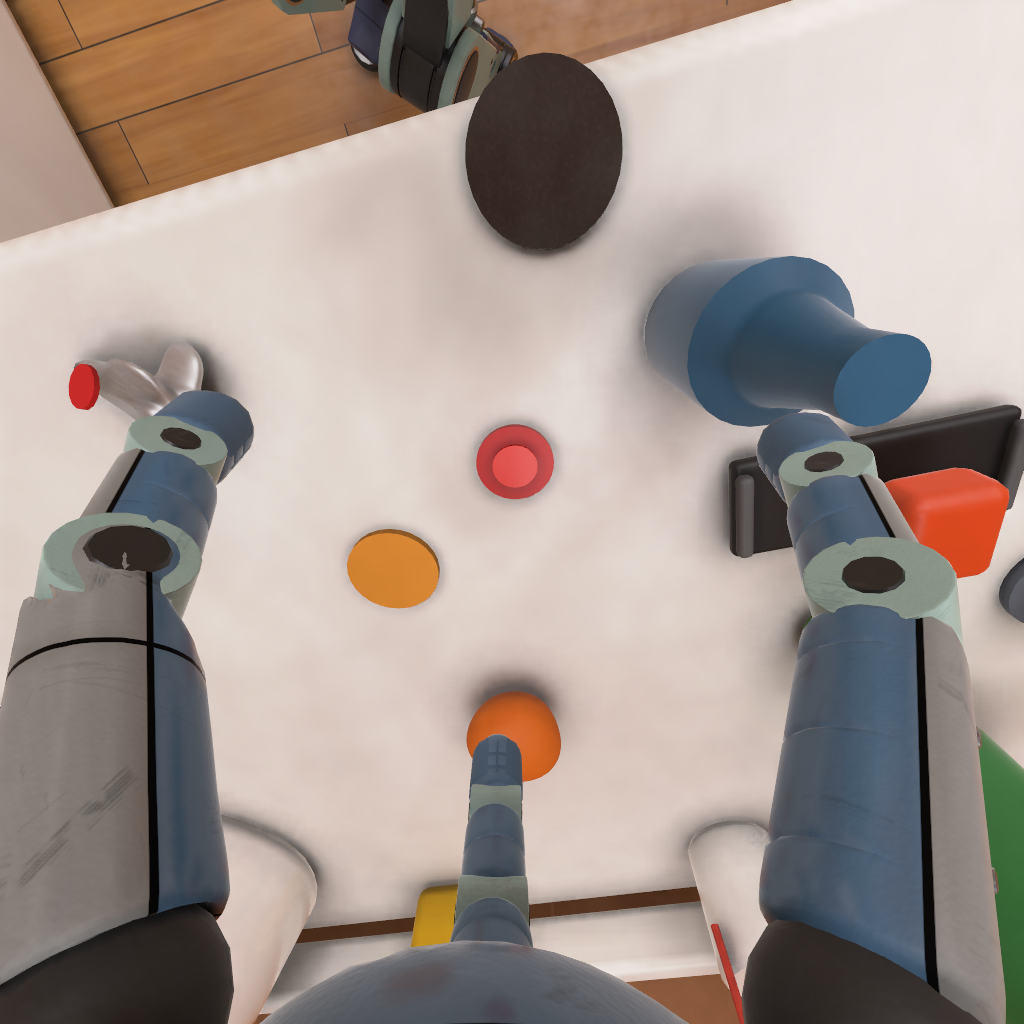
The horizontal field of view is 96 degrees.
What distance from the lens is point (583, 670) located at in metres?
0.33

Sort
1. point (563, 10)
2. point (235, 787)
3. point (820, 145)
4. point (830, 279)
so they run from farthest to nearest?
point (563, 10) → point (235, 787) → point (820, 145) → point (830, 279)

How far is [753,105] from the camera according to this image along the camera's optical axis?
183 mm

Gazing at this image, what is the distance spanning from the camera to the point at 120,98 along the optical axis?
83.7 cm

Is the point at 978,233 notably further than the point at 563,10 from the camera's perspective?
No

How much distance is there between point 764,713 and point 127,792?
399 mm

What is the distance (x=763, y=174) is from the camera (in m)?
0.19

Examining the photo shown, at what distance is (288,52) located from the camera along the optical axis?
80.7cm

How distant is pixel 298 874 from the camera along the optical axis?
42.2cm

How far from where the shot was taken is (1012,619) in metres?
0.30

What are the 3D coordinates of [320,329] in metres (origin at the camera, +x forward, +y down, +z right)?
(0.223, -0.088, -0.093)

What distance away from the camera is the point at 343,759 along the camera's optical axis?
1.229ft

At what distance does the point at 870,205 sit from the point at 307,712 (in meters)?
0.45

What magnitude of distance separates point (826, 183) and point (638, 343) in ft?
0.32

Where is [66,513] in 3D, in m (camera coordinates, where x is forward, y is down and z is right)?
(0.270, 0.001, -0.262)

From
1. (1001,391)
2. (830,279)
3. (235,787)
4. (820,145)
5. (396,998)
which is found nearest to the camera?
(396,998)

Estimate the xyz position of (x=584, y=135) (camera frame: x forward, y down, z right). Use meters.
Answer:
(0.184, -0.151, 0.029)

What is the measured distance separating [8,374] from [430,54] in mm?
520

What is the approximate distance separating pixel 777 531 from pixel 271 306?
0.939 feet

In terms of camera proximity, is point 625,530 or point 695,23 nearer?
point 625,530

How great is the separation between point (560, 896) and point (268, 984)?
0.889 ft

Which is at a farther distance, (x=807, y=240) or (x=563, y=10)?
(x=563, y=10)

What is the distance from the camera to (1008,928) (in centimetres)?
23.9
